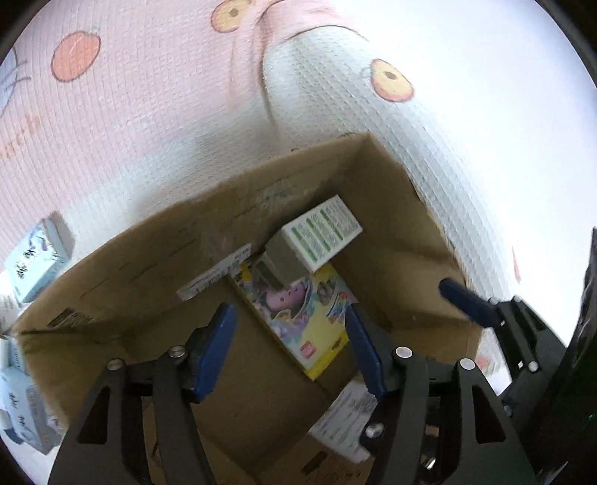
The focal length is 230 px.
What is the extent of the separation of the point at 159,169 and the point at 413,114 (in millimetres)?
296

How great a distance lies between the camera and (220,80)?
0.238 m

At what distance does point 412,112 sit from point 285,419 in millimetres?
364

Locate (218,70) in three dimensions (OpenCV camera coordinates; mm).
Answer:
(-104, -235, 227)

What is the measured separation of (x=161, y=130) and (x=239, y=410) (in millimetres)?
365

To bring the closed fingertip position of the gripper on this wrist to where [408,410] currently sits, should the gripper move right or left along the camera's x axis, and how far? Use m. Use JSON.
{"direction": "right", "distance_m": 0.035}

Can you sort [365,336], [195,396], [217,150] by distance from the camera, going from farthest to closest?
[217,150], [365,336], [195,396]

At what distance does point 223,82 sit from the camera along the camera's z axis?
24.3cm

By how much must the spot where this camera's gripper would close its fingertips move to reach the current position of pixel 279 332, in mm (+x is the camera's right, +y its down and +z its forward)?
(-18, 64, 115)

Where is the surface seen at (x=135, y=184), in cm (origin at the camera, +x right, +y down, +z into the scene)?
(-20.4, -7.8, 23.2)

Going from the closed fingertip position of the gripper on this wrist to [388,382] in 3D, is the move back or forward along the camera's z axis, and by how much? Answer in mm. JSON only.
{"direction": "back", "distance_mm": 66}

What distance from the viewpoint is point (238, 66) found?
222mm

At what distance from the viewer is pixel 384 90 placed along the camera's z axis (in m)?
0.162

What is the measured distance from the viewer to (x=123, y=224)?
0.218 meters

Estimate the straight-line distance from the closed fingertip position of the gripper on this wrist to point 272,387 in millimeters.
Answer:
171

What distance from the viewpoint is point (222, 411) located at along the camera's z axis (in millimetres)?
205

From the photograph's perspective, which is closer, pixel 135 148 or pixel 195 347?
pixel 195 347

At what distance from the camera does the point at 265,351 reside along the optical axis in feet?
0.795

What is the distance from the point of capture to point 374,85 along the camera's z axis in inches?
6.51

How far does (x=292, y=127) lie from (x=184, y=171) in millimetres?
150

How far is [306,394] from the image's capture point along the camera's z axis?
0.244 metres

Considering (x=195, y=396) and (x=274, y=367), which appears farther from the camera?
(x=274, y=367)

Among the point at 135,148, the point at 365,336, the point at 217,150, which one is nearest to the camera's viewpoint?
the point at 365,336

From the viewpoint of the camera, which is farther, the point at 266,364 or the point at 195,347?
the point at 266,364

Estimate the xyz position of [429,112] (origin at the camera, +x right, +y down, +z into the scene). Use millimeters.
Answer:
(120, -119, 152)

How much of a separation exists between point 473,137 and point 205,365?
0.860 feet

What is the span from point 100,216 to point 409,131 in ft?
1.153
